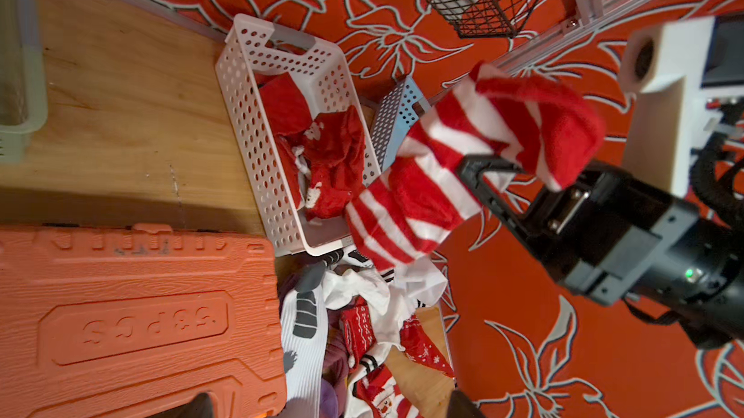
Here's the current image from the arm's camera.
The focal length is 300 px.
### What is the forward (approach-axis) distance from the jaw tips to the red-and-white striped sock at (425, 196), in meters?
approx. 0.150 meters

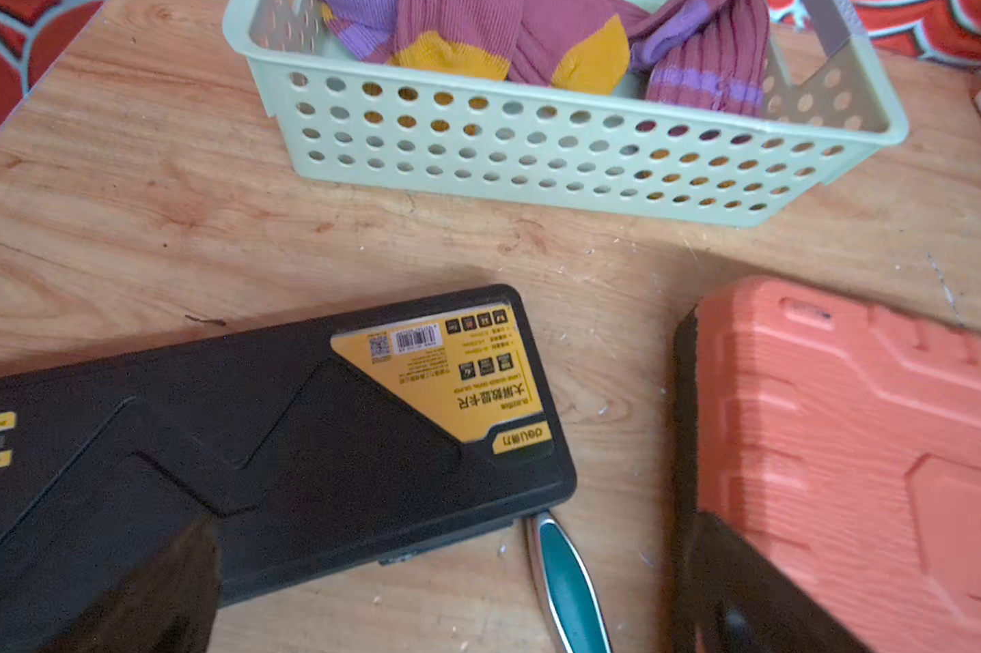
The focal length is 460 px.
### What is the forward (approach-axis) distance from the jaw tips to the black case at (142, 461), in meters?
approx. 0.056 meters

